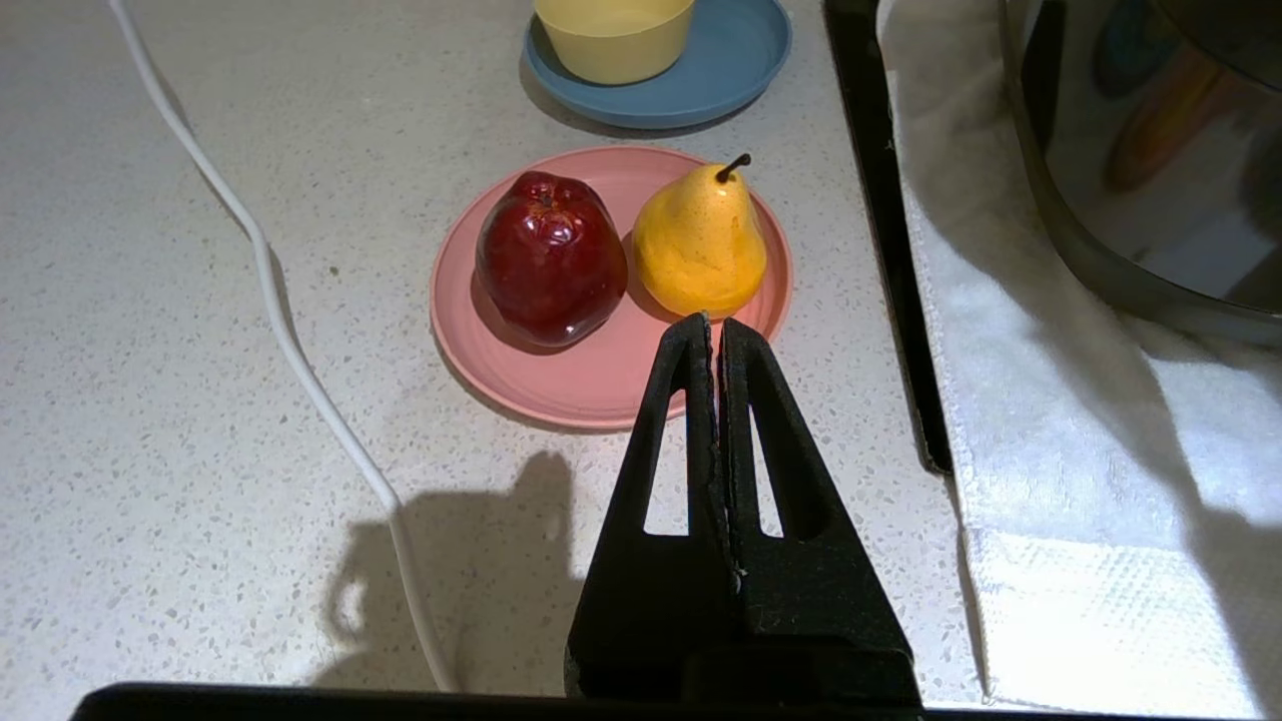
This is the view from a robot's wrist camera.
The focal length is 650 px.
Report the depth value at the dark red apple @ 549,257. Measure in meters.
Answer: About 0.282 meters.
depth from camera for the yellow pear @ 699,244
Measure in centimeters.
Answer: Close to 30.2 centimeters.
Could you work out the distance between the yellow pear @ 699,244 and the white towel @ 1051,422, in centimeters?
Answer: ~19.2 centimeters
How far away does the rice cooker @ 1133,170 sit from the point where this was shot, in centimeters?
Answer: Approximately 27.6 centimeters.
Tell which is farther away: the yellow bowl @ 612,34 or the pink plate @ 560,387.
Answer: The farther one is the yellow bowl.
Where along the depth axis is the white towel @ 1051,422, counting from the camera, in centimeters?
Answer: Close to 31.4 centimeters.
